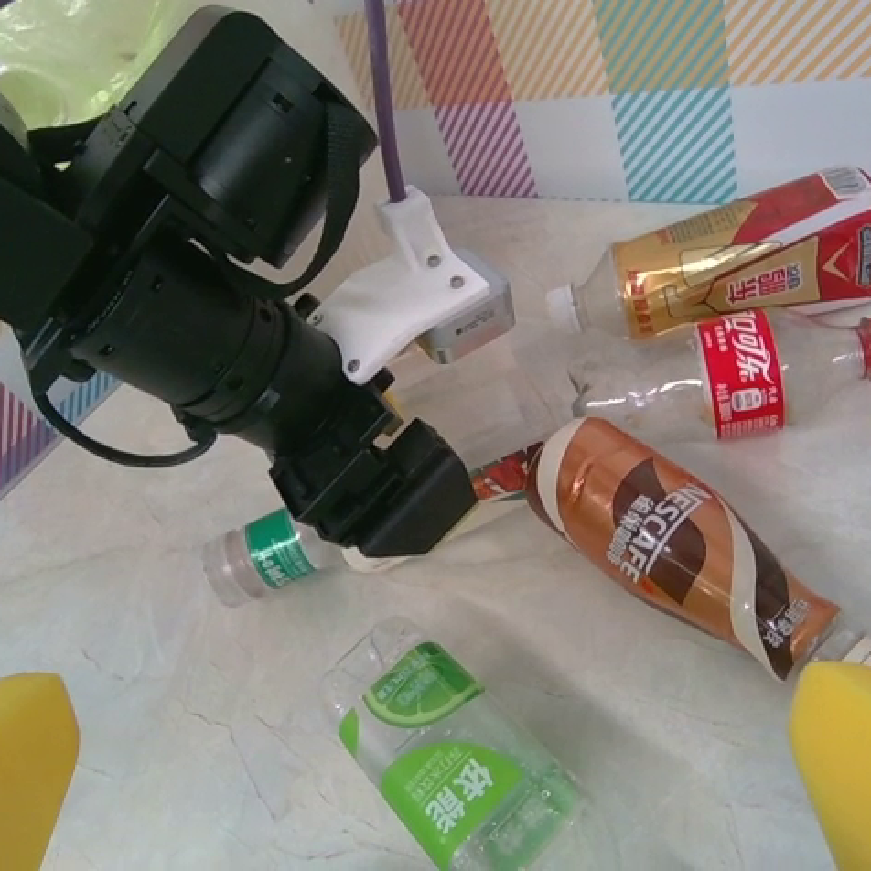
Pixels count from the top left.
**Distance between end-effector fingertips and the brown Nescafe bottle located at [665, 551]?
(A) 16.1 in (B) 8.7 in (C) 4.7 in (D) 2.5 in**
B

**Is the green-labelled bottle located at [454, 780] within a radius of 4 in around the gripper fingertips?
(A) No (B) Yes**
A

